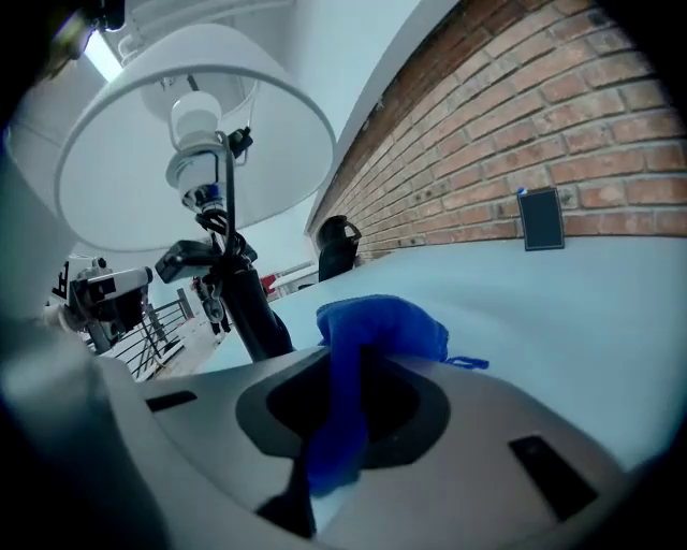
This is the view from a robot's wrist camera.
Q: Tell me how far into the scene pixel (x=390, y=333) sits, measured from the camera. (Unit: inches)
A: about 4 inches
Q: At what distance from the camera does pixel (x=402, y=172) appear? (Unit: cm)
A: about 64 centimetres
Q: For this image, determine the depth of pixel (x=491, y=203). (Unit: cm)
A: about 36 centimetres
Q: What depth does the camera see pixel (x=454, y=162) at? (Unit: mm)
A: about 414 millimetres
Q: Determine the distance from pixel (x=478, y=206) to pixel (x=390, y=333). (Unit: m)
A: about 0.55 metres
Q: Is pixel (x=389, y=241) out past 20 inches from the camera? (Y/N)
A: Y
